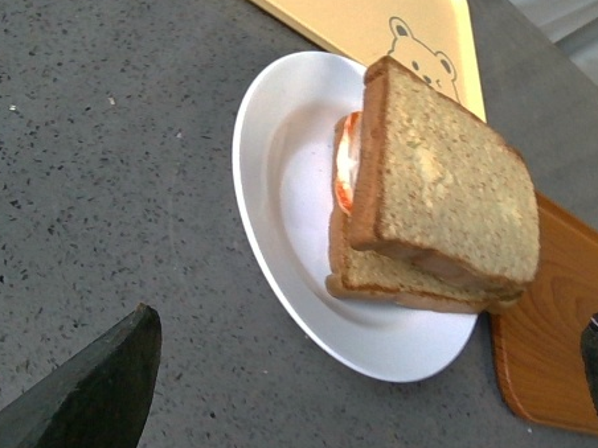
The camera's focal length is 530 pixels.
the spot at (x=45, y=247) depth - 21.2 centimeters
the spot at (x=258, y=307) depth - 26.7 centimeters
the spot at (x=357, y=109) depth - 34.1 centimeters
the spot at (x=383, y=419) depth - 29.3 centimeters
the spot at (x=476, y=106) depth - 49.2 centimeters
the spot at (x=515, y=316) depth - 41.0 centimeters
